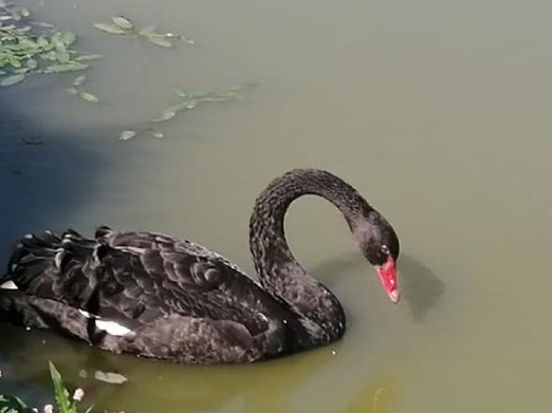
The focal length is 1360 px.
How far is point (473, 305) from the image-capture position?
5.01 meters

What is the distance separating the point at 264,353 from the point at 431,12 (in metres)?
3.04

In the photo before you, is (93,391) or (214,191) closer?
(93,391)

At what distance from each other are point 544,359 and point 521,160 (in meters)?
1.42

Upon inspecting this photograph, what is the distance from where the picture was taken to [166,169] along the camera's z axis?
5.66 metres

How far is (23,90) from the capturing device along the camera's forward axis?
6.19 meters

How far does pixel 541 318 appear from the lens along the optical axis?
4935mm

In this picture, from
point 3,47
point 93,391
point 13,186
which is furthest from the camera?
point 3,47

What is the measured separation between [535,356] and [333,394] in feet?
2.37

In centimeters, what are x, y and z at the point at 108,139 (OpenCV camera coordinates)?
(-72, -29, 586)

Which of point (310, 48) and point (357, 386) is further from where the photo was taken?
point (310, 48)

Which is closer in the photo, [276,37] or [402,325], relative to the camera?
[402,325]

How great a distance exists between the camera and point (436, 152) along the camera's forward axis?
19.5 feet

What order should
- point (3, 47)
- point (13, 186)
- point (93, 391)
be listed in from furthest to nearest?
point (3, 47) > point (13, 186) > point (93, 391)

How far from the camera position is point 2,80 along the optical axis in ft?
20.4

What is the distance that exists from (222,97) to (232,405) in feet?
6.79

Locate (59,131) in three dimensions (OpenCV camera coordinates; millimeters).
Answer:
(-943, -328, 5909)

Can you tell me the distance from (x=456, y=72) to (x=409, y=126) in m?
0.64

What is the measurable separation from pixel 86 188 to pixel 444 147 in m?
1.59

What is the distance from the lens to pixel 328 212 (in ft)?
18.6

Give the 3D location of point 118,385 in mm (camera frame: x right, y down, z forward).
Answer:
(-528, 601, 4541)

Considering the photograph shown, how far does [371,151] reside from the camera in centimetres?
596

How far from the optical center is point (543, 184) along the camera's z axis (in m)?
5.76
